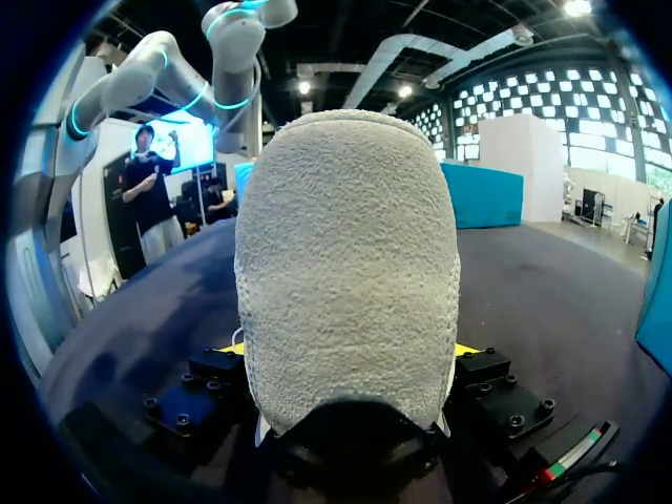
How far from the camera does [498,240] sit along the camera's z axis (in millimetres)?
349

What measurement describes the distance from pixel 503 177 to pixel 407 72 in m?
6.450

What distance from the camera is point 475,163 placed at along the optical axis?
4.900m

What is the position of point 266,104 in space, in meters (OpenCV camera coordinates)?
(-2.572, -4.680, 5.197)

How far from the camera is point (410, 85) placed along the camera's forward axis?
4.920 meters

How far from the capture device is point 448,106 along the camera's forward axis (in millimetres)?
4989

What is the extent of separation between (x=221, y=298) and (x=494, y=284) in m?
0.303

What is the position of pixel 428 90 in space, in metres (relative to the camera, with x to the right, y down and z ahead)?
(2.372, -5.058, 4.972)

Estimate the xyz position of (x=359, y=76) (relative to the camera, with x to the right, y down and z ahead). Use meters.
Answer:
(0.244, -4.874, 4.449)

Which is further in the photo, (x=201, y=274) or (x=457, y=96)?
(x=457, y=96)

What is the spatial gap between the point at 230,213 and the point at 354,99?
5.086 meters

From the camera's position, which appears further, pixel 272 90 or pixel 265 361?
pixel 272 90

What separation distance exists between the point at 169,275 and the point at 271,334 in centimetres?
35.6

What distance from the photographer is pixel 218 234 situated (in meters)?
0.539

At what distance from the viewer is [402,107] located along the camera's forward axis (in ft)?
19.801

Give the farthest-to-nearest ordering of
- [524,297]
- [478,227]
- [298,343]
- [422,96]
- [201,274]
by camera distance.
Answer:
[422,96], [478,227], [201,274], [524,297], [298,343]

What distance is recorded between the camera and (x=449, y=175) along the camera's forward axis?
38.4 centimetres

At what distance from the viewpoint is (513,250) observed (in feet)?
0.978

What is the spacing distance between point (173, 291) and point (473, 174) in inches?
22.40

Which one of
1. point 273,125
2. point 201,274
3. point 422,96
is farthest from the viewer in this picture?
point 273,125

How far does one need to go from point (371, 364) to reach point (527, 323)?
0.562 ft

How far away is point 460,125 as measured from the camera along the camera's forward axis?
4.915 meters

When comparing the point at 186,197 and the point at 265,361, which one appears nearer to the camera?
the point at 265,361
